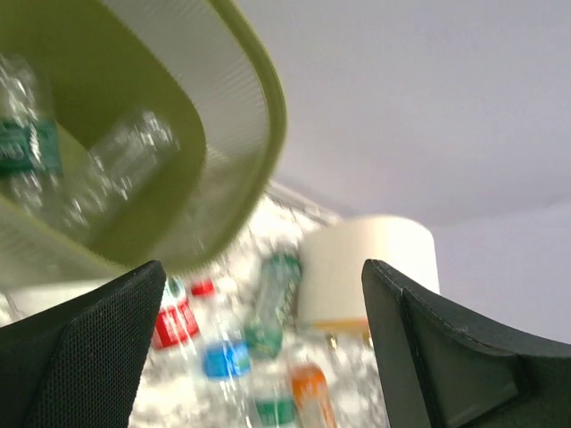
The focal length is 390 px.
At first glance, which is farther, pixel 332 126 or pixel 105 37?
pixel 332 126

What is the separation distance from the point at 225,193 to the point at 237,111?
91 mm

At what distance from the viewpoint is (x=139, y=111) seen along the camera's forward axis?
1.382ft

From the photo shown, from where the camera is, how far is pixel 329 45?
451mm

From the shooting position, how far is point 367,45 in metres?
0.449

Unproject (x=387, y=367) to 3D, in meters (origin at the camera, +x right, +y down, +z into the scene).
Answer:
(0.032, 0.048, 0.119)

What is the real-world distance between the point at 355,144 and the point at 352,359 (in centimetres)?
47.7

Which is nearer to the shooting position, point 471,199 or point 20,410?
point 20,410

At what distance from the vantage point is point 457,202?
2.794ft

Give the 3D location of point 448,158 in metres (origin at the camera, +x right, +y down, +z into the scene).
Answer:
(0.283, -0.097, 0.674)

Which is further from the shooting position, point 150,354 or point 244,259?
point 244,259

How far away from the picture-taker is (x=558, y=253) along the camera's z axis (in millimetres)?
804

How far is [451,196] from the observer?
820 millimetres

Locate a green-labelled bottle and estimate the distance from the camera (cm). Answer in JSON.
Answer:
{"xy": [15, 147], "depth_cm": 37.0}

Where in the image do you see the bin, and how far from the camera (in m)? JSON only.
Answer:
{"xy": [243, 116], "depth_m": 0.364}

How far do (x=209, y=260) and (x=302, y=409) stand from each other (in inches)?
18.68

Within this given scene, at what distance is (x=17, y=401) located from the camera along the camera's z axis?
6.4 centimetres

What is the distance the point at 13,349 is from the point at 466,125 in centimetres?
62.6

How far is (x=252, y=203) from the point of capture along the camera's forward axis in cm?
29.4

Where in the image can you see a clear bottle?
(118, 165)
